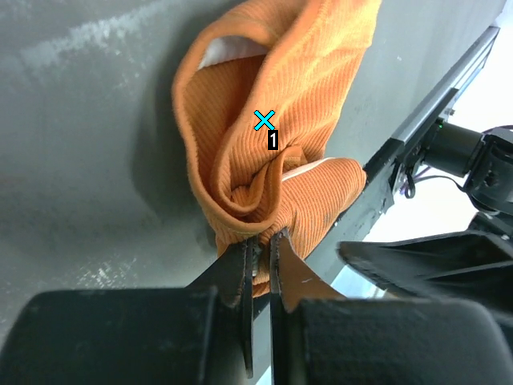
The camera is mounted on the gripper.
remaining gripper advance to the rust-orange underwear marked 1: 13 millimetres
